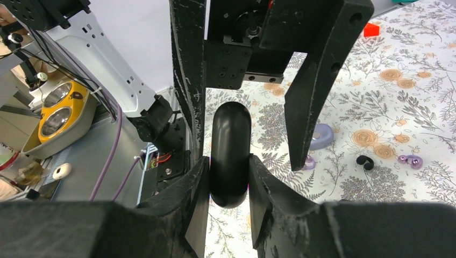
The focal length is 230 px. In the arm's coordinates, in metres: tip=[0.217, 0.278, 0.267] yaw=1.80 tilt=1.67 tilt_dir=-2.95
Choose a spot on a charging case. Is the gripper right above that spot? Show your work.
Charging case: pixel (230, 134)
Where the gripper would land: (228, 160)
Error right in the image ≈ 0.009 m
Error up in the image ≈ 0.002 m
Image right, in the arm's axes = (cos(yaw), sin(yaw)) = (cos(1.80), sin(1.80)) = (-0.227, 0.974)
Image up, in the arm's axes = (-sin(yaw), cos(yaw)) = (-0.974, -0.227)
Move = error right · image right + error up · image up = 0.009 · (-0.227, 0.974) + 0.002 · (-0.974, -0.227) = (-0.004, 0.008) m
Target = tip + move = (0.217, 0.278) + (-0.004, 0.008) = (0.213, 0.286) m
Distance to move = √((-0.004)² + 0.008²) = 0.009 m
Lined up (within 0.02 m)? 0.009 < 0.02, so yes
